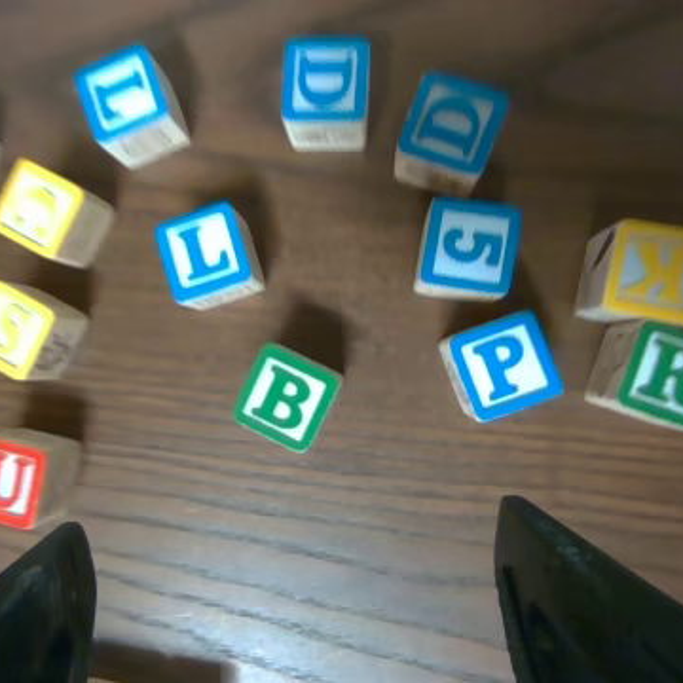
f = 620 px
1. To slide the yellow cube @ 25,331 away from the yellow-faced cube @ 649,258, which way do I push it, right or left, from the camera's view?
left
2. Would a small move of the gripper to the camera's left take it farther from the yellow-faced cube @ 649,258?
yes
